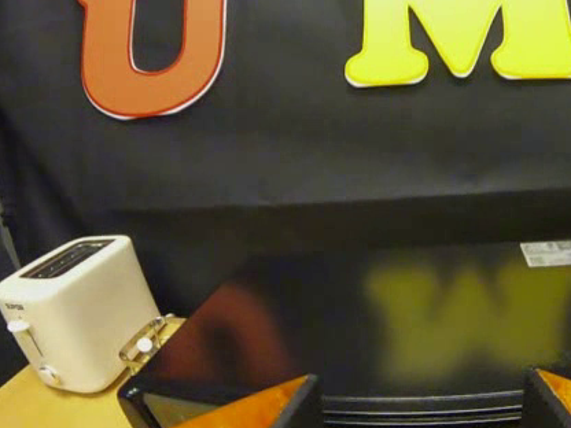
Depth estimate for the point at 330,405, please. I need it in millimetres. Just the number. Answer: 166
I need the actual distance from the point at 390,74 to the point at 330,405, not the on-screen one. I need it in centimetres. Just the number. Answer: 44.1
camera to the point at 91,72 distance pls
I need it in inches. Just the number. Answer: 23.3
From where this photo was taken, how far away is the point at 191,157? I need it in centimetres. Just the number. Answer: 57.4
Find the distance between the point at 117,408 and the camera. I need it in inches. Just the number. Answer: 16.0
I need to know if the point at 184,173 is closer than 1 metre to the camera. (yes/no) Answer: Yes.
